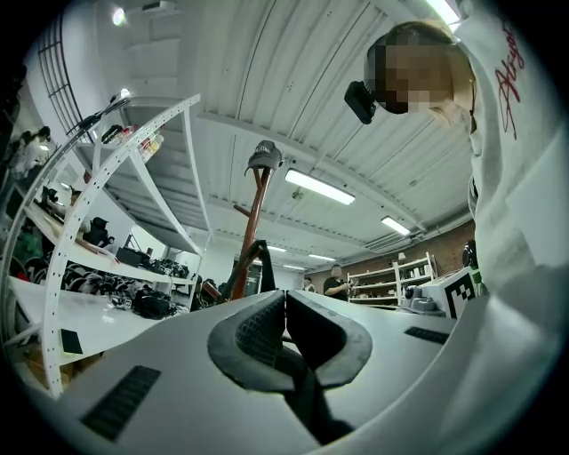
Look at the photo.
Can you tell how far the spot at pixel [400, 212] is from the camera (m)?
2.41
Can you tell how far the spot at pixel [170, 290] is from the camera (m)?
1.67
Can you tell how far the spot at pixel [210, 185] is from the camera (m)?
2.60
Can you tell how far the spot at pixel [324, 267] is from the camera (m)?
5.01
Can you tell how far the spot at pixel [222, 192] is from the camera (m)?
2.79
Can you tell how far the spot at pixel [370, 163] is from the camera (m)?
1.76
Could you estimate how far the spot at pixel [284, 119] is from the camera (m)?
1.41
